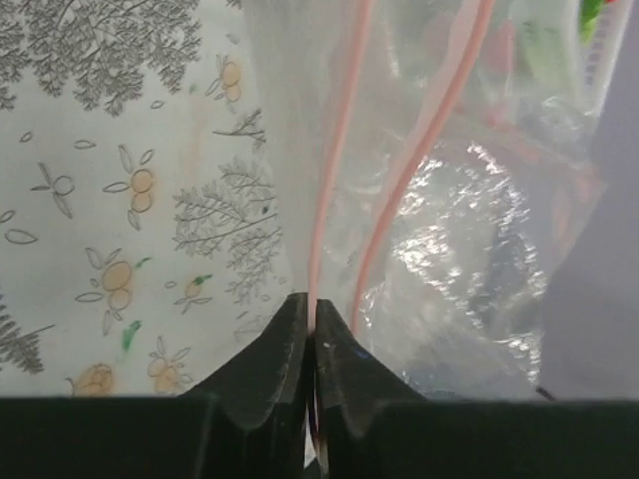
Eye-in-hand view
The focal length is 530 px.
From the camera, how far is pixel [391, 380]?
about 8.6 centimetres
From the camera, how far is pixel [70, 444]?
about 3.1 centimetres
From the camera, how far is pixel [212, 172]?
about 22.6 centimetres
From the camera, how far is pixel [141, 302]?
about 20.9 centimetres
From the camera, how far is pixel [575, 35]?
about 27.8 centimetres
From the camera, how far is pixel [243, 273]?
about 26.1 centimetres
